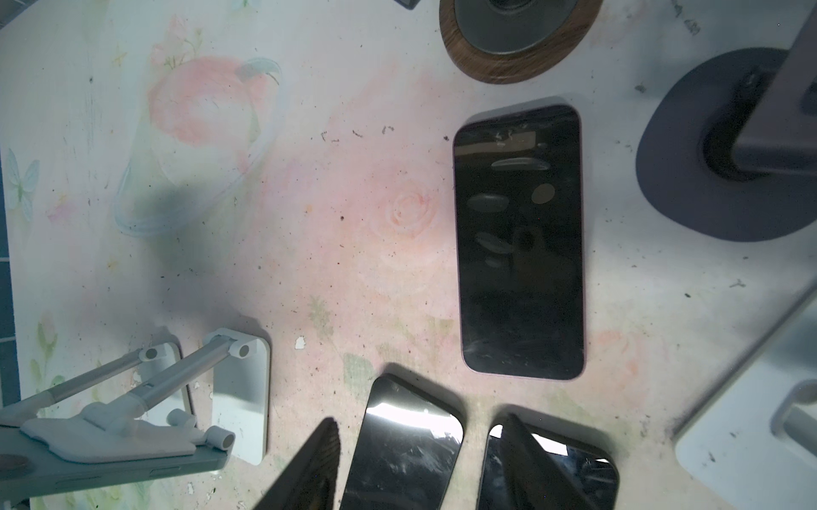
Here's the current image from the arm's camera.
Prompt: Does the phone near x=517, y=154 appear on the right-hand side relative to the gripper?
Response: yes

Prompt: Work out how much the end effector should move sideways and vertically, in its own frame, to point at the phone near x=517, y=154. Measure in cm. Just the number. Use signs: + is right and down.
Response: (6.2, -6.7)

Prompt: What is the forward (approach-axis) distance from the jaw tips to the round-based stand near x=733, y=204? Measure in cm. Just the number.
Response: 7.7

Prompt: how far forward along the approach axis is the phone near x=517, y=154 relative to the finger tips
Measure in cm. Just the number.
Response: 11.5

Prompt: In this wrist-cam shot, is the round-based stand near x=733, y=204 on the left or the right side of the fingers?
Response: right

